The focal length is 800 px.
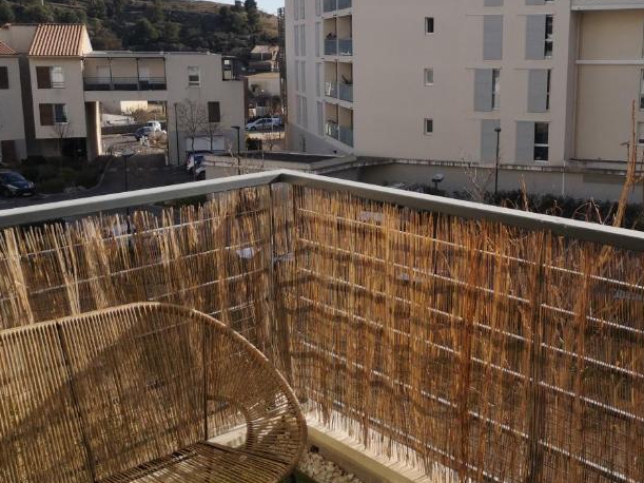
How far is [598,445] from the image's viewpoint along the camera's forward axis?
213cm

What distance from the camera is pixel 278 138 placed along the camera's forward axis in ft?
147

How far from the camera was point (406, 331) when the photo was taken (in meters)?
2.69

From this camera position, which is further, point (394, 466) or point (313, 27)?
point (313, 27)

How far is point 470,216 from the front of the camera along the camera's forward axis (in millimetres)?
2388

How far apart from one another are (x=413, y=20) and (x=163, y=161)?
50.1 feet

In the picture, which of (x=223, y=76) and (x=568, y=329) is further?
(x=223, y=76)

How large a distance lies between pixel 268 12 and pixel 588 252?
65.4m

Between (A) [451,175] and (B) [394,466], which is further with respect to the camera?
(A) [451,175]

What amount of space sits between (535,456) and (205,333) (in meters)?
1.05

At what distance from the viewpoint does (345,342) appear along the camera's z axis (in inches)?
118

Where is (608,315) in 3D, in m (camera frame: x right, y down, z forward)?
(0.75, 0.20, 2.04)

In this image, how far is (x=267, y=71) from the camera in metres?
55.6

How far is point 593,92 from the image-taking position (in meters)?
24.5

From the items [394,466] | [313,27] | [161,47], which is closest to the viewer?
[394,466]

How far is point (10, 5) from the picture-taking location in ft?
144

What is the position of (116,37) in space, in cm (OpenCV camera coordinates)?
(-1221, -1223, 4875)

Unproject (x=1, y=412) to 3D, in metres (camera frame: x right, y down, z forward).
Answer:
(-0.82, 0.44, 2.16)

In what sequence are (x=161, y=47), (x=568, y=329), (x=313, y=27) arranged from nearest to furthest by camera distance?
(x=568, y=329) < (x=313, y=27) < (x=161, y=47)

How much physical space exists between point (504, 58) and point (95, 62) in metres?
17.9

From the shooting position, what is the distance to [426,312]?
2.59 m

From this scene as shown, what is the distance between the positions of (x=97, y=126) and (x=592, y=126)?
2163cm

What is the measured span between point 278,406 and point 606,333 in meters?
0.95
